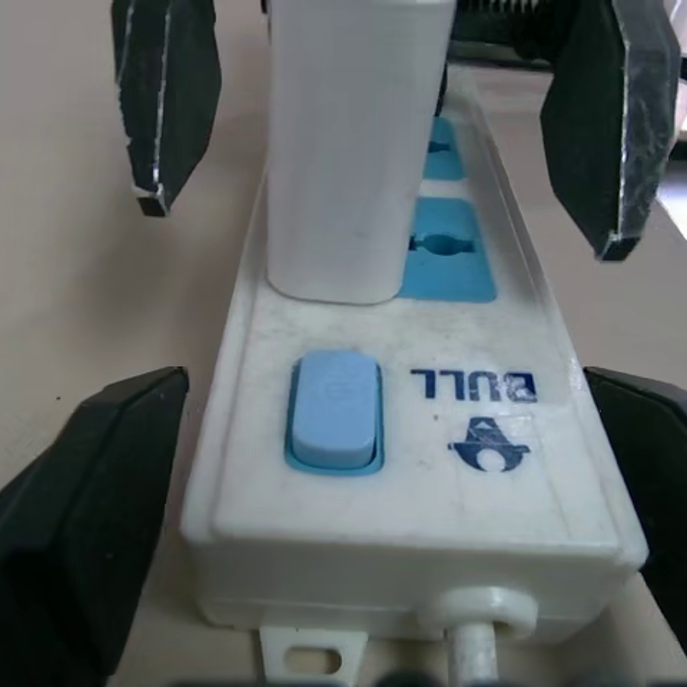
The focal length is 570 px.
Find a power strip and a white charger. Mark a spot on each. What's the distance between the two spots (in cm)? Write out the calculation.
Power strip: pixel (498, 488), depth ≈ 7.4 cm
White charger: pixel (354, 143), depth ≈ 8.1 cm
Offset across the image ≈ 5.1 cm
Depth offset = 8.1 − 7.4 = 0.7 cm
Straight-line distance = √(offset across the image² + depth offset²) = √(5.1² + 0.7²) = 5.1 cm
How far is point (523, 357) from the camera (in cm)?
9.1
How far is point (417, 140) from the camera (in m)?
0.082
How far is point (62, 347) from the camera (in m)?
0.131
